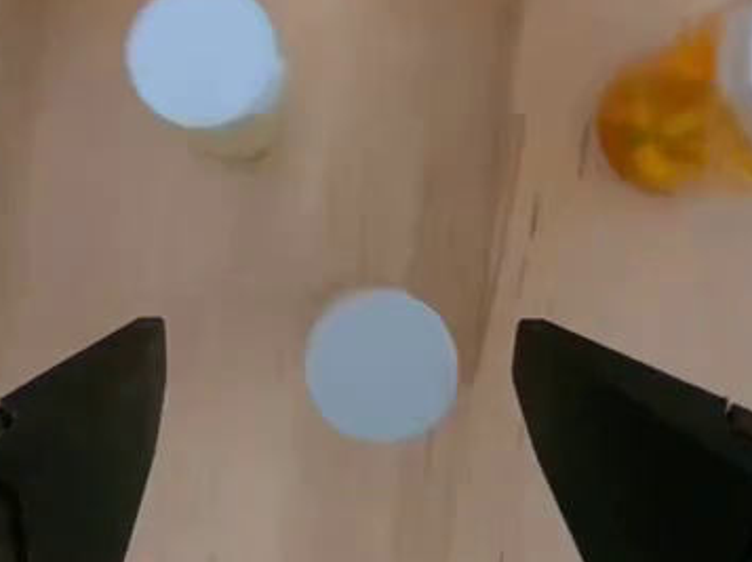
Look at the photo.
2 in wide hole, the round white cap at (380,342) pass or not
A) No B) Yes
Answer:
B
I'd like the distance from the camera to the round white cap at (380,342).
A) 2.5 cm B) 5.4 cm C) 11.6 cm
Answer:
C
